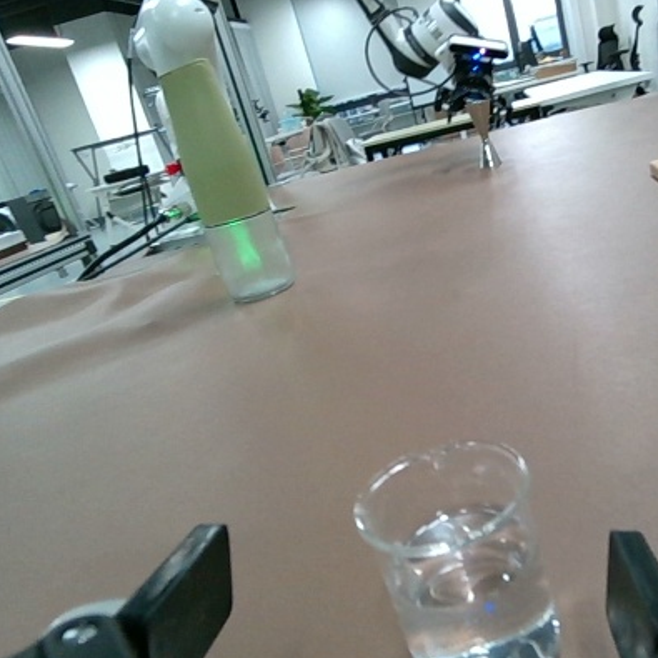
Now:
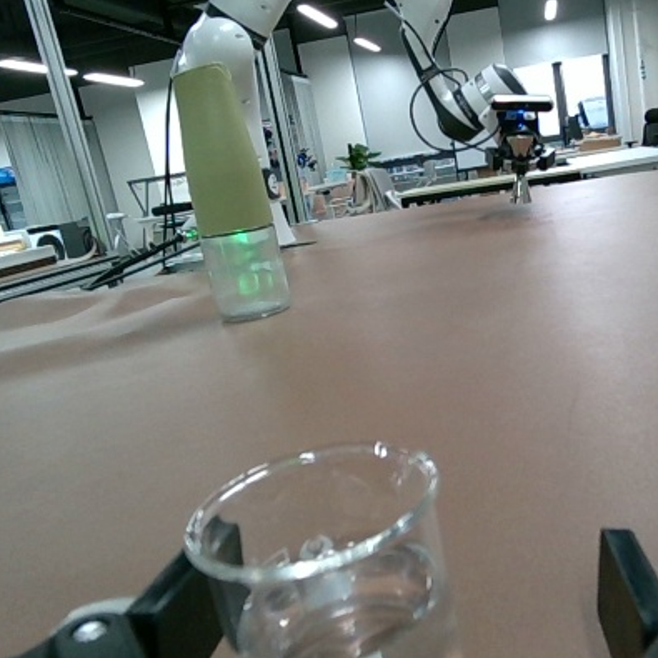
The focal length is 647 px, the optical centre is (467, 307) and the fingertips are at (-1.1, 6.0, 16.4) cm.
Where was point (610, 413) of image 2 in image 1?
[607, 366]
